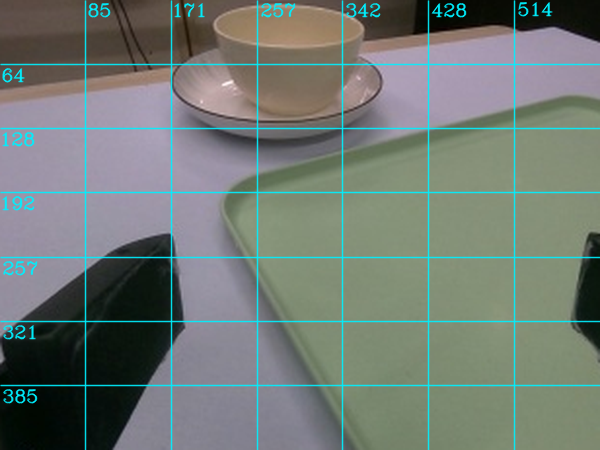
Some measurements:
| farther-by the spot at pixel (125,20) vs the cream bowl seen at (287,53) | 1015 mm |
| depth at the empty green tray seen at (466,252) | 244 mm |
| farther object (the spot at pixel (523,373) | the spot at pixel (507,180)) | The spot at pixel (507,180) |
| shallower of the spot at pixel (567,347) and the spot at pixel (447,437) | The spot at pixel (447,437) |
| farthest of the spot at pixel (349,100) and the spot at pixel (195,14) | The spot at pixel (195,14) |
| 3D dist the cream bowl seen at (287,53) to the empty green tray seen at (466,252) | 184 mm |
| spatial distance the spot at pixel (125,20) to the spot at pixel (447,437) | 1472 mm |
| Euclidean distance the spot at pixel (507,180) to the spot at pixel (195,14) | 1381 mm |
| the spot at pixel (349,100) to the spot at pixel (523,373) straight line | 274 mm |
